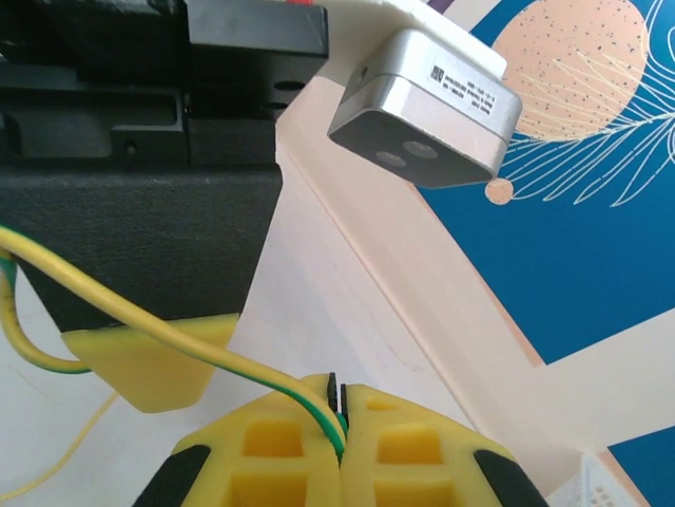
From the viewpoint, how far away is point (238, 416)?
0.241 ft

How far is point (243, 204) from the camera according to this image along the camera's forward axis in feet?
0.286

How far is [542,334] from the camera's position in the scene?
0.549 m

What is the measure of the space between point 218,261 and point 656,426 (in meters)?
0.624

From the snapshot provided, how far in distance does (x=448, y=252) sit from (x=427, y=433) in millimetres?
544

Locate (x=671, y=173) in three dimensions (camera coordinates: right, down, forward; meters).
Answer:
(0.372, -0.088, 0.454)

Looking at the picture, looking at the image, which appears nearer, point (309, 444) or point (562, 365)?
point (309, 444)

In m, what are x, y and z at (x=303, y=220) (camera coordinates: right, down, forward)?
(-0.045, -0.047, 0.584)

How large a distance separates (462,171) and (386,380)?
1.384 feet

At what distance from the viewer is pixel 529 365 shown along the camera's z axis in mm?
563

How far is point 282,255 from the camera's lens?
1.654 feet

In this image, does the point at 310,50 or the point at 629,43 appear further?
the point at 629,43

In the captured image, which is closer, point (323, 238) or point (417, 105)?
point (417, 105)

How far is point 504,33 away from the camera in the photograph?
510 millimetres

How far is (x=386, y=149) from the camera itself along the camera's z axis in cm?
12.9

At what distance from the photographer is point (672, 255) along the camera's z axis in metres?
0.466

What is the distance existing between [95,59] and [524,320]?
1.918 ft
